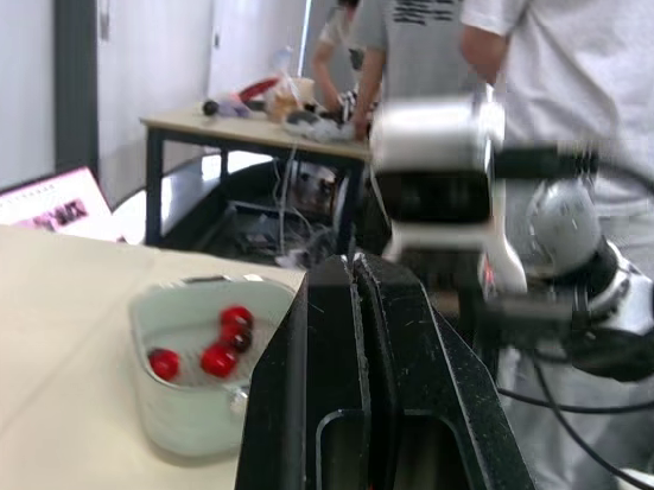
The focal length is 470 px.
Guess how far the colander at [179, 426] is from the lens. In m, please. Leave out the unit. Answer: 0.310
Guess how far the surface at [614, 26] is from the lens. In m, please. Leave out the unit. Answer: 0.781
Guess how far the surface at [43, 394] is from the lens. In m, please. Leave out the unit. Answer: 0.372
Guess how far the surface at [640, 100] is from the lens. In m, please. Leave out the unit. Answer: 0.808
Guess how far the surface at [103, 319] is from the lens. In m, please. Leave out the unit. Answer: 0.470
Guess how far the surface at [392, 20] is from the lens. In m, please. Leave out the unit. Answer: 1.044
